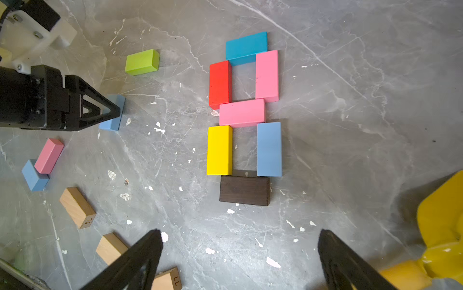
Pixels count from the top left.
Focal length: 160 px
Which way to the light blue block seen at column 269, row 130 from the tool tip, left or right?
Answer: Right, no doubt.
Which way to the red block seen at column 219, row 69 from the tool tip, left or right?
Answer: Left, no doubt.
Which way to the pink side block seen at column 53, row 146 from the tool tip, left or right?
Answer: Left, no doubt.
How far is the red block seen at column 219, row 69 displaced vertically from the end effector's aim, in the end effector frame (cm)?
Answer: Approximately 7.4 centimeters up.
